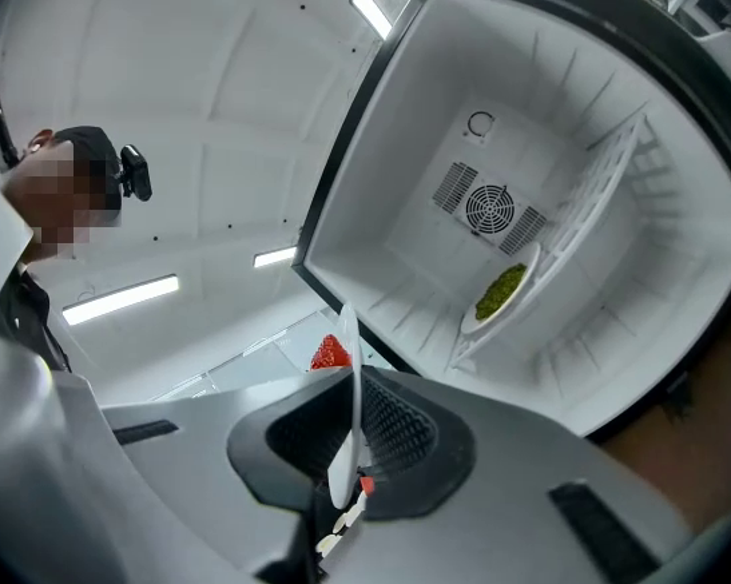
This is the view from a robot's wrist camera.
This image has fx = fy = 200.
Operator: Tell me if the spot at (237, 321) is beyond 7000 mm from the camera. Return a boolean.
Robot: False
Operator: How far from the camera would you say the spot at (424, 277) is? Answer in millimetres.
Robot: 395 mm.
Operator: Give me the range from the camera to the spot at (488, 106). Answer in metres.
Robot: 0.228 m.
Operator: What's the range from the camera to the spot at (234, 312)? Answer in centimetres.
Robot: 310.3 cm.
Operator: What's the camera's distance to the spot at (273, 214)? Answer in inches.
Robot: 124.7 in.
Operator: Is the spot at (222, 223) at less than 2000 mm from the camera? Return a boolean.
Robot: False
